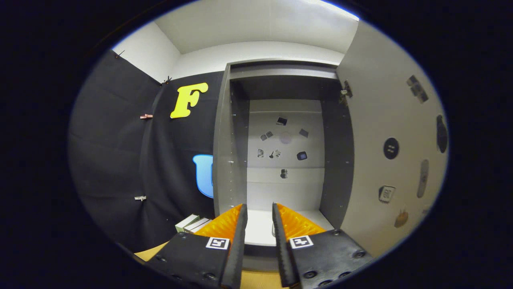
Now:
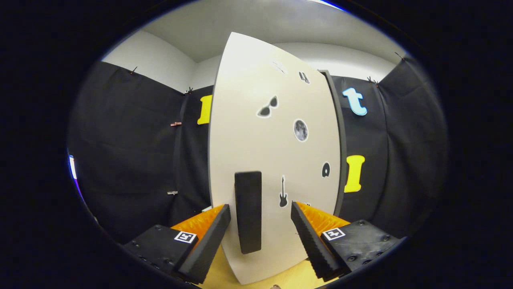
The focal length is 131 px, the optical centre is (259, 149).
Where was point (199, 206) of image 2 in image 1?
[171, 213]
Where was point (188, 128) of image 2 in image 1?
[160, 122]
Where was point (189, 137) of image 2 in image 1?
[159, 133]
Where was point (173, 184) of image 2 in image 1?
[140, 187]
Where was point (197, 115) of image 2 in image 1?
[171, 107]
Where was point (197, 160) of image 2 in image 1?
[166, 161]
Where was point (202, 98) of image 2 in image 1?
[179, 89]
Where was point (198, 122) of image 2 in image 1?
[172, 115]
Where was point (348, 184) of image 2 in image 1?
hidden
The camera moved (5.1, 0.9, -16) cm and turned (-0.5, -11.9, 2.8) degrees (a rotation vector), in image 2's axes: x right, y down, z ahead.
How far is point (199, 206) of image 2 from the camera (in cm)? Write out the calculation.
Match in image 1: (171, 213)
Lens distortion: too large to triangulate
Depth ≈ 102.6 cm
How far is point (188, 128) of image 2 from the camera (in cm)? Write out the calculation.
Match in image 1: (160, 122)
Lens distortion: too large to triangulate
Depth ≈ 109.8 cm
